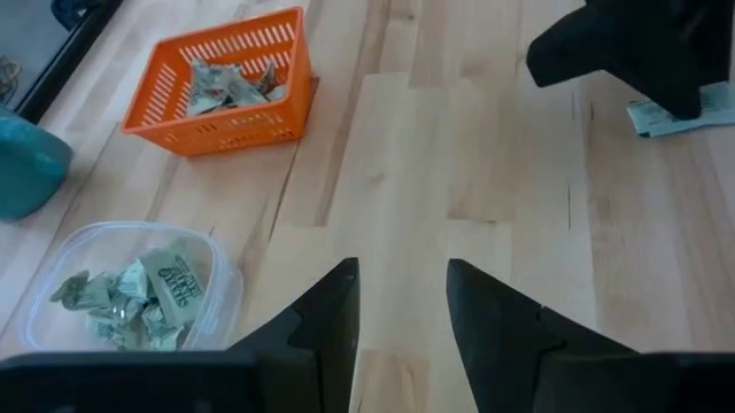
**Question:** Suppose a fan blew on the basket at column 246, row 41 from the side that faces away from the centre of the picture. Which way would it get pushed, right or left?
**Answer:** right

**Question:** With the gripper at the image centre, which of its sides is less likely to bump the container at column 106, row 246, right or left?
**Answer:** right

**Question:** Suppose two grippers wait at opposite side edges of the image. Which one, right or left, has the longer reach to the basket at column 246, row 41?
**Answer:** right

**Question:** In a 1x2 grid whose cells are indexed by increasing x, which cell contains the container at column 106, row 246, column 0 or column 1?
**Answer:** column 0

